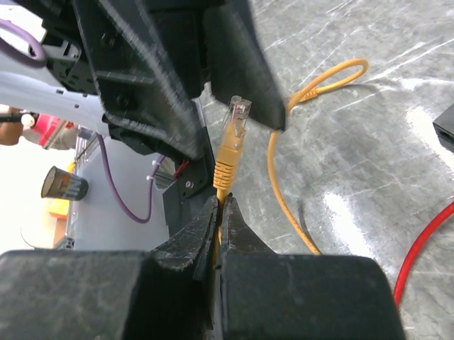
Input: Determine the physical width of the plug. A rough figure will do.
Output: 1 cm
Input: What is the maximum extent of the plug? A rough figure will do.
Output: 5 cm
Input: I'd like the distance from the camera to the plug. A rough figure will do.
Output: 12 cm
